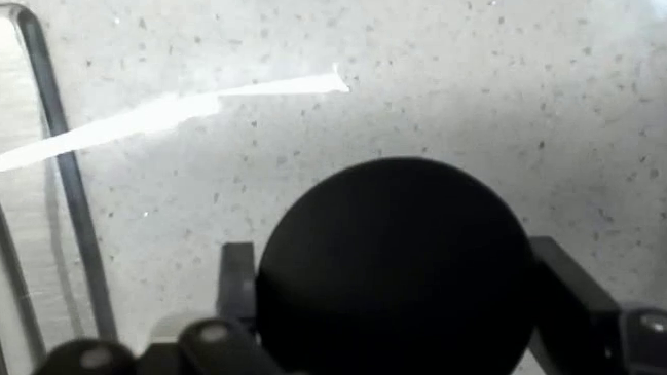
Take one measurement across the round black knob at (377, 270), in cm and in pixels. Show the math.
Physical size ≈ 5.4 cm
Edge pixels: (291, 207), (512, 370)
Size in the image = √((512 - 291)² + (370 - 207)²) = 275 px
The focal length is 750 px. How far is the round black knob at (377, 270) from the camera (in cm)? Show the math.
Distance = focal length · physical size / size in the image = 750 · 5.4 / 275 = 14.7 cm
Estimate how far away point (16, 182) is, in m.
0.280
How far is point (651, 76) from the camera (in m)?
0.257
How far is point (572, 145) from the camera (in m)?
0.265
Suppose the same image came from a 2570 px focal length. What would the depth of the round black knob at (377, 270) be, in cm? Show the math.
Distance = focal length · physical size / size in the image = 2570 · 5.4 / 275 = 50.5 cm
